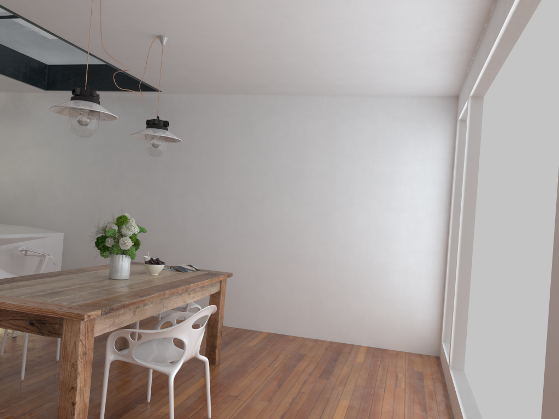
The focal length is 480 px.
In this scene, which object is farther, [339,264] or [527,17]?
[339,264]

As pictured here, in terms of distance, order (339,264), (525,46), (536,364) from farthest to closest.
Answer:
(525,46) > (536,364) > (339,264)

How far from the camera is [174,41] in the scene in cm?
370

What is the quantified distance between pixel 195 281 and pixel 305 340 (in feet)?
6.28

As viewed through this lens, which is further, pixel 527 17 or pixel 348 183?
pixel 348 183

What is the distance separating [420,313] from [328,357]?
1037 millimetres

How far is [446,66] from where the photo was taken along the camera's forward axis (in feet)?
12.5

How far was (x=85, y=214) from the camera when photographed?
5695 mm

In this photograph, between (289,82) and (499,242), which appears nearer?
(289,82)

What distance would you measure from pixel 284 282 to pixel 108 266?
189 cm

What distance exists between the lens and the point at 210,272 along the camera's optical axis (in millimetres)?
3916

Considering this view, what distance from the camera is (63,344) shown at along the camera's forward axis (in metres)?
2.24

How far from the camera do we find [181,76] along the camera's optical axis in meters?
4.68

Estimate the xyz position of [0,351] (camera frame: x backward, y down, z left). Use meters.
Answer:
(-3.82, 1.12, 2.20)

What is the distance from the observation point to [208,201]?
530 centimetres

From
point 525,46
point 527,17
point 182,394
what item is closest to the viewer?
point 527,17

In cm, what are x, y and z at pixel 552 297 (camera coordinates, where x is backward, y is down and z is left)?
(-128, 23, -72)

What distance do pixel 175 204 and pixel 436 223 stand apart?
278 centimetres

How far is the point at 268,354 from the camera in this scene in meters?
4.29

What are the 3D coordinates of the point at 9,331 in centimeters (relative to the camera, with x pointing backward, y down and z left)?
(-439, 111, 245)

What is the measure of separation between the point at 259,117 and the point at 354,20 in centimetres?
224

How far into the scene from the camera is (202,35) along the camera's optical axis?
3.53 metres

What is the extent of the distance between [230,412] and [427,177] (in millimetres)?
2907
